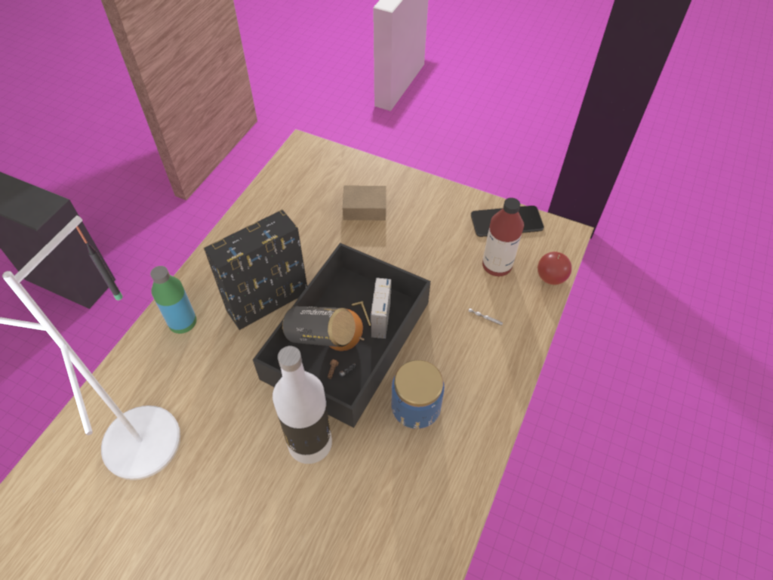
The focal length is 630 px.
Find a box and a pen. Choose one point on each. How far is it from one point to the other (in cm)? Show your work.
Box: at (380, 308), depth ≈ 115.2 cm
Pen: at (104, 272), depth ≈ 82.0 cm
Difference across the image ≈ 36.0 cm
Depth difference = 115.2 - 82.0 = 33.2 cm
Distance = sqrt(difference across the image^2 + depth difference^2) = sqrt(36.0^2 + 33.2^2) = 49.0 cm
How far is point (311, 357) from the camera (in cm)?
118.2
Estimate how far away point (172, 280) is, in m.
1.121
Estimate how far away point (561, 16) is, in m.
3.357
